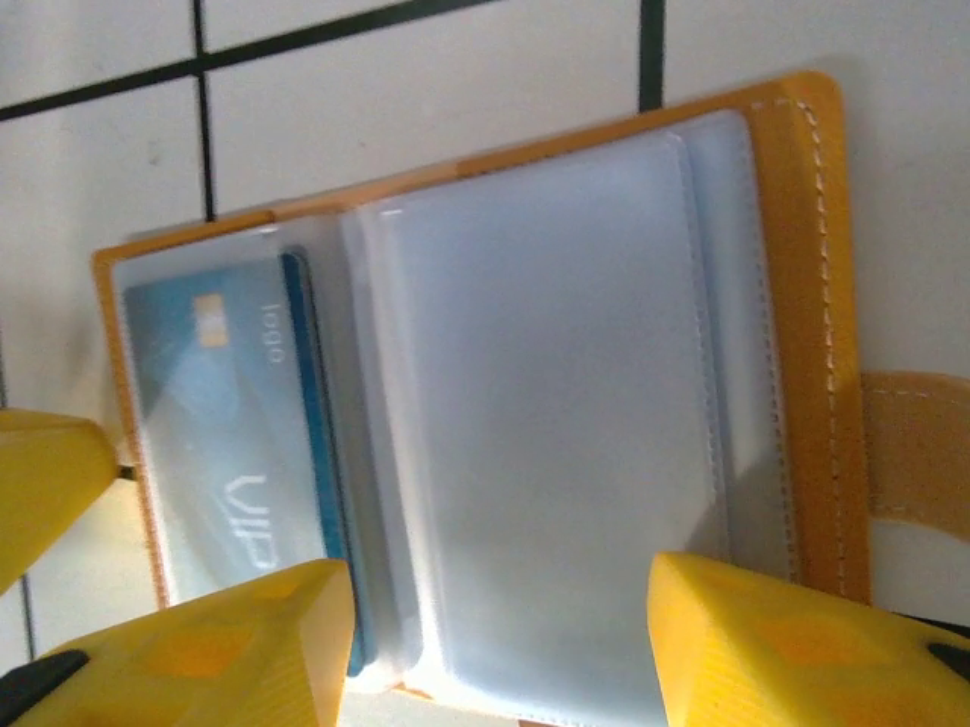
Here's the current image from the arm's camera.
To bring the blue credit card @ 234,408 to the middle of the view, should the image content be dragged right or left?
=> right
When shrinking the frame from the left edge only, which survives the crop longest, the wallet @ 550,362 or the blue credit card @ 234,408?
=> the wallet
